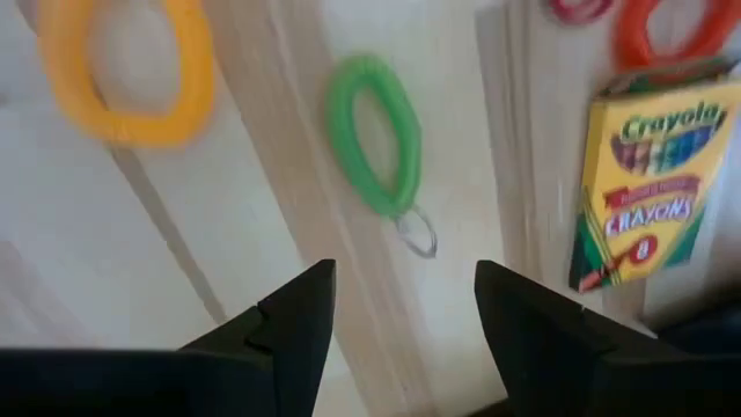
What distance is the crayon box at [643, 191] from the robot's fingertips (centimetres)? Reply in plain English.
Distance from the fingertips to the crayon box at [643, 191]: 13.6 cm.
